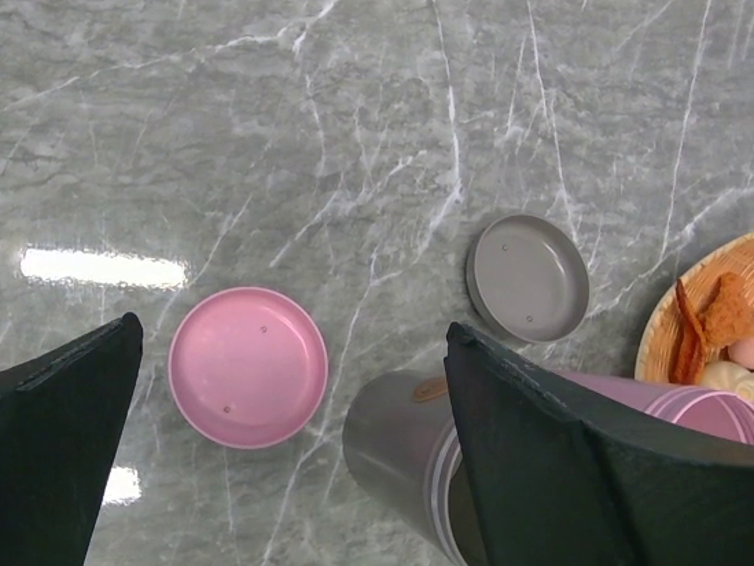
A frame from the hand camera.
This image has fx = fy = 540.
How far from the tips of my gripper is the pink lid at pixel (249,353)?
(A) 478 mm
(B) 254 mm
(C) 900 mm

B

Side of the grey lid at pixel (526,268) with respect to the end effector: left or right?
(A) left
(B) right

B

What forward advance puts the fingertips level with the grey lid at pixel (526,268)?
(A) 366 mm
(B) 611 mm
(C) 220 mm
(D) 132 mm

C

